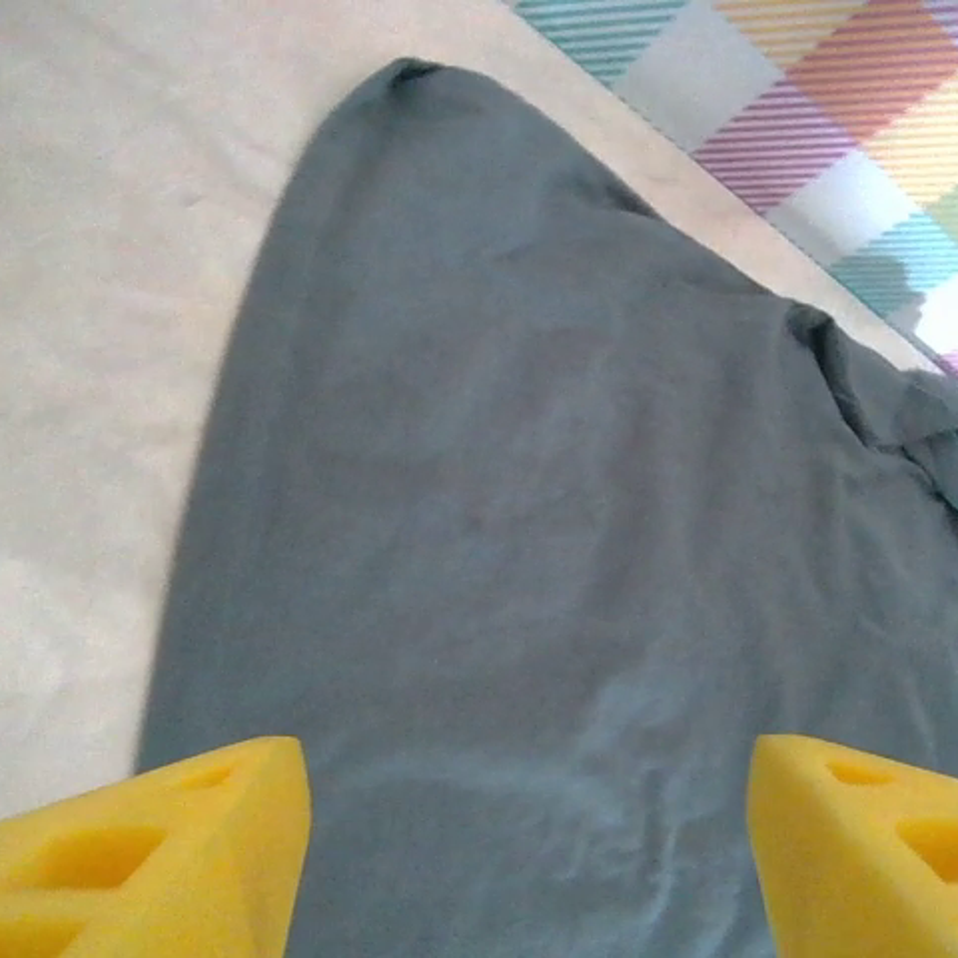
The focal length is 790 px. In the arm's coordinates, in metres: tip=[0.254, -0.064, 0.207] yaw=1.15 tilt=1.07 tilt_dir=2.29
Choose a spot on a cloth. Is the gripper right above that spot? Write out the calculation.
Cloth: pixel (565, 513)
Going straight down, the gripper lands at: (134, 838)
Error right in the picture ≈ 0.163 m
Error up in the picture ≈ 0.145 m
Picture right, in the arm's axes = (cos(yaw), sin(yaw)) = (cos(1.15), sin(1.15)) = (0.408, 0.913)
Picture up, in the arm's axes = (-sin(yaw), cos(yaw)) = (-0.913, 0.408)
Move = error right × picture right + error up × picture up = 0.163 × (0.408, 0.913) + 0.145 × (-0.913, 0.408) = (-0.066, 0.208) m
New position = tip + move = (0.254, -0.064) + (-0.066, 0.208) = (0.188, 0.144) m
Distance to move = √((-0.066)² + 0.208²) = 0.218 m
Lined up (within 0.02 m)? 0.218 ≥ 0.02, so no
